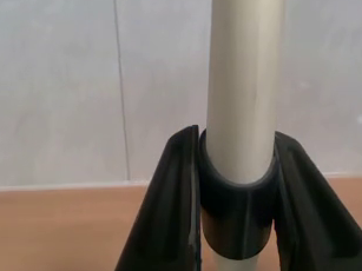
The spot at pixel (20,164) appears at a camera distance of 70.7 centimeters.
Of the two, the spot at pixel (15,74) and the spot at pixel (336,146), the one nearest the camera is the spot at pixel (15,74).
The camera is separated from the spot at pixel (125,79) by 65.2 centimeters.
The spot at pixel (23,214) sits 63.6 centimeters from the camera.
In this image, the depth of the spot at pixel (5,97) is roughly 64.5 centimeters.
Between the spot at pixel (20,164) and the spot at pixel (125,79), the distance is 25.0 centimeters.
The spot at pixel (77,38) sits 61.1 centimeters from the camera.
